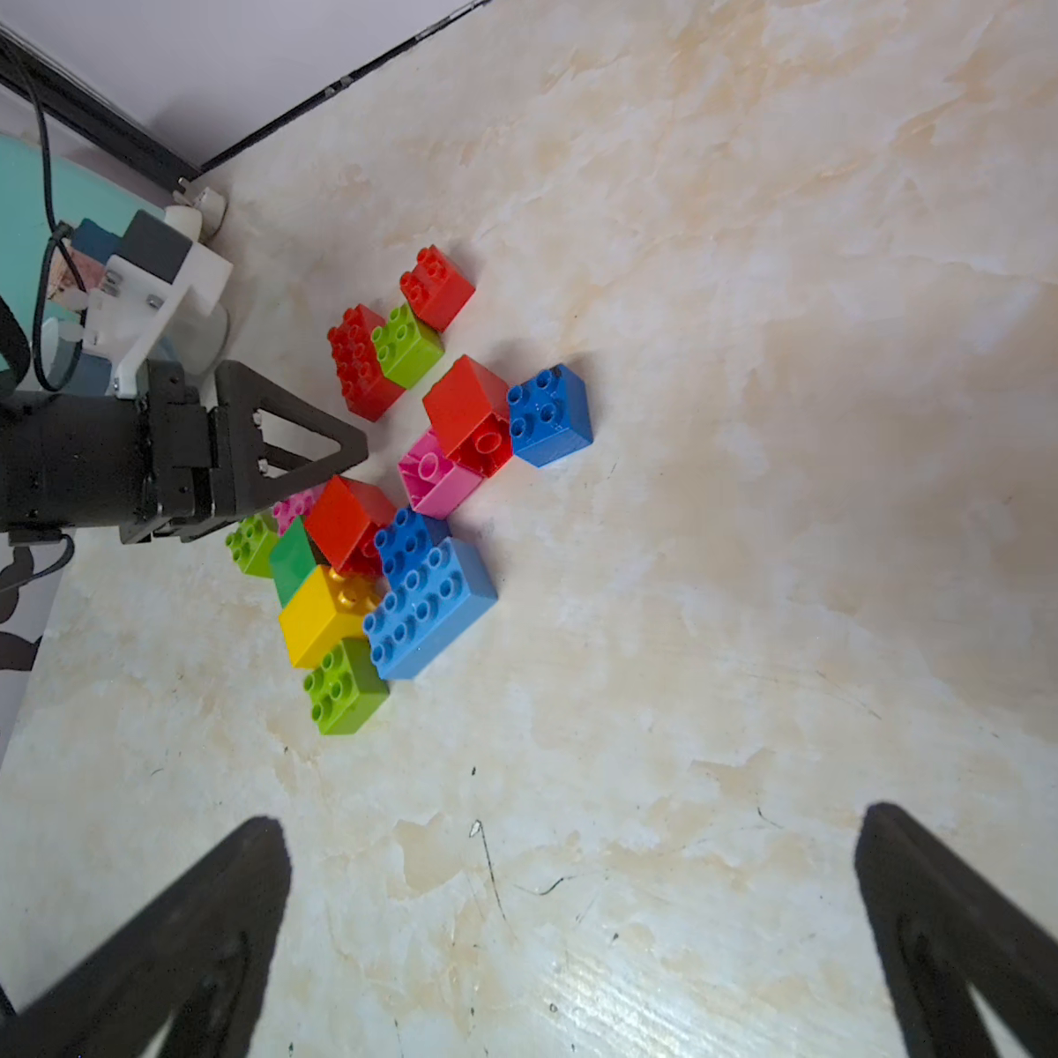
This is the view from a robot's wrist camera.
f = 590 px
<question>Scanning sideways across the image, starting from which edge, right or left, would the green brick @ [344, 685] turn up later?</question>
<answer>right</answer>
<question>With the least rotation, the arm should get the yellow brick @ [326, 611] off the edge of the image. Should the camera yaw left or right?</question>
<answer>right</answer>
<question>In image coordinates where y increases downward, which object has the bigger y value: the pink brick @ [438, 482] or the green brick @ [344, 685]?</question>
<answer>the green brick</answer>
